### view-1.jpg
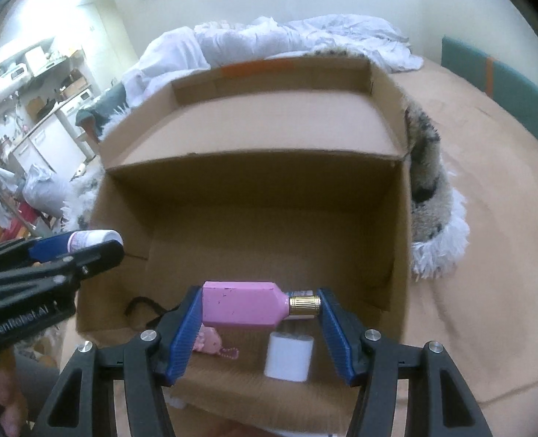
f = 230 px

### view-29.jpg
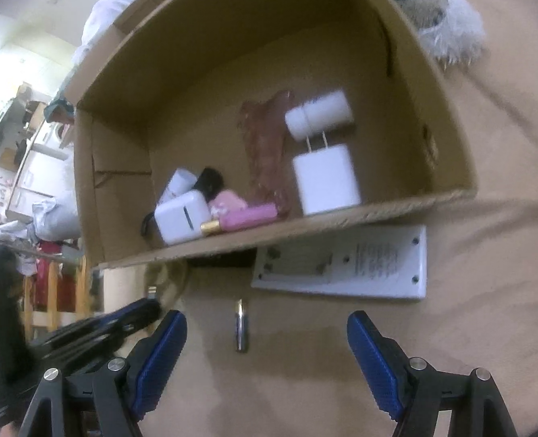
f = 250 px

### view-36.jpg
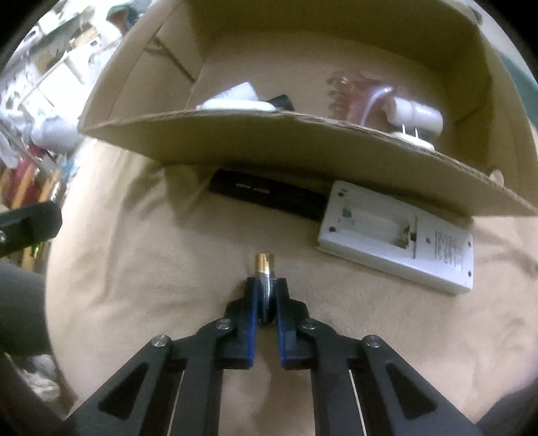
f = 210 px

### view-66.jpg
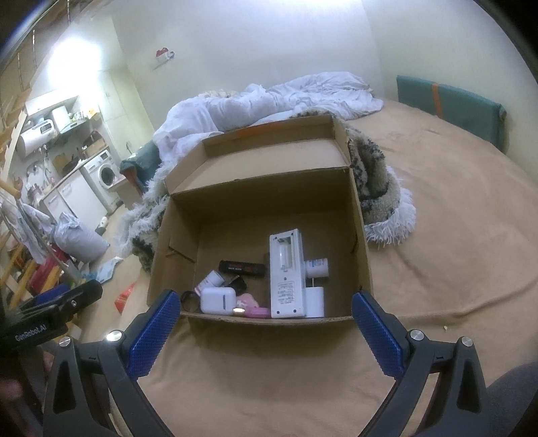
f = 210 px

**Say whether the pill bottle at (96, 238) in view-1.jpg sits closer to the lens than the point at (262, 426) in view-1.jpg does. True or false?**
False

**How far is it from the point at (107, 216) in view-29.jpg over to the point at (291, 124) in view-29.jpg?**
Approximately 0.196 m

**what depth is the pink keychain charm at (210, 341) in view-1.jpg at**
Approximately 0.202 m

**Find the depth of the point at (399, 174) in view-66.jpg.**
Approximately 0.434 m

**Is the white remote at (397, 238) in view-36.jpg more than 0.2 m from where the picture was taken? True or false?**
False

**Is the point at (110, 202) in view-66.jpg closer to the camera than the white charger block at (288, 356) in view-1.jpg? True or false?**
False

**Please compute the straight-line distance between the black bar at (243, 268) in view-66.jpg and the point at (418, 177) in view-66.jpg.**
Approximately 0.471 m

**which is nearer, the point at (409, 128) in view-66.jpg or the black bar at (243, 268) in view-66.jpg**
The black bar at (243, 268) in view-66.jpg

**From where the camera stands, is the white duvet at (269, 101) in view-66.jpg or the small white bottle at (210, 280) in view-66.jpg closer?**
The small white bottle

